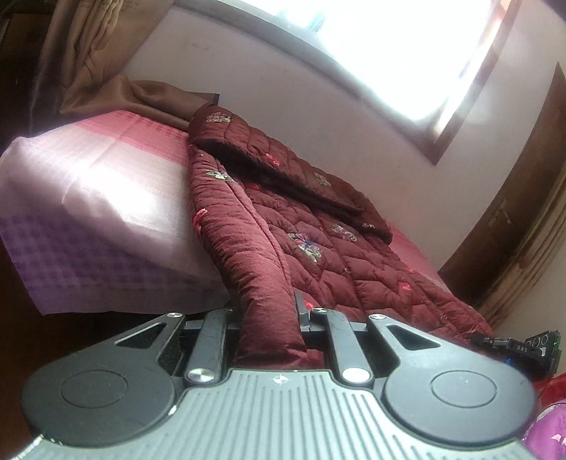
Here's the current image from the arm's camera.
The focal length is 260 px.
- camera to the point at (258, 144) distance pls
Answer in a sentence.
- I'd say 0.471 meters.
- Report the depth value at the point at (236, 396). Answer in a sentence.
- It's about 0.054 meters away.
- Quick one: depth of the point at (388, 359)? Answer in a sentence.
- It's 0.071 meters away.
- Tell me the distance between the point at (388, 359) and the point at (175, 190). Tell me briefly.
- Estimated: 0.334 meters.
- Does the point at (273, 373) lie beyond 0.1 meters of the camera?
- No.
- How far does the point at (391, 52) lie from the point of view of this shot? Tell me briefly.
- 0.726 meters from the camera.
